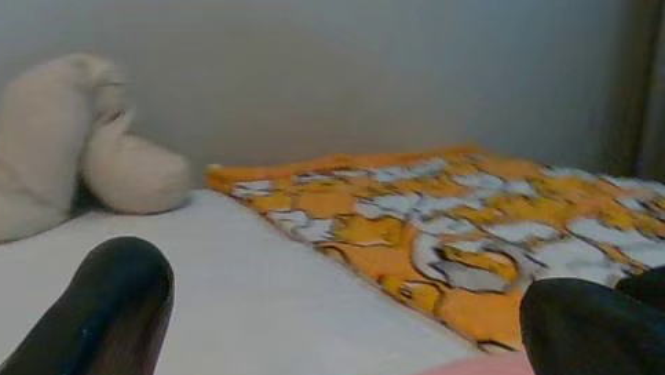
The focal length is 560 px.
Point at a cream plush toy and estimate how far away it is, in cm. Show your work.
Pixel: (59, 127)
Opposite edges: (29, 70), (59, 223)
Apparent size = √((59 − 29)² + (223 − 70)²) = 156 px
Real size ≈ 27.1 cm
Depth = focal length × real size / apparent size = 560 × 27.1 / 156 = 97.3 cm
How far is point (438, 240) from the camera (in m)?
0.83
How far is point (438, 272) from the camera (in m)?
0.72
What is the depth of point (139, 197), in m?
1.02
